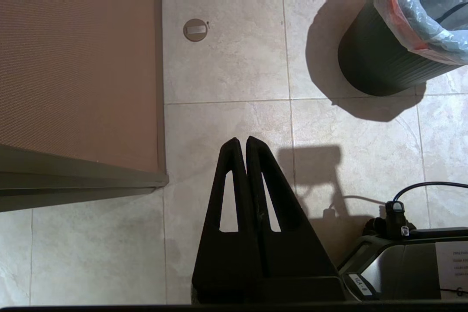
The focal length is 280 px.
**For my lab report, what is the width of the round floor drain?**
Approximately 5.9 cm.

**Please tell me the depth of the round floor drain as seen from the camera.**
Approximately 70.2 cm.

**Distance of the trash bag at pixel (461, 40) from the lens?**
Approximately 39.6 cm.

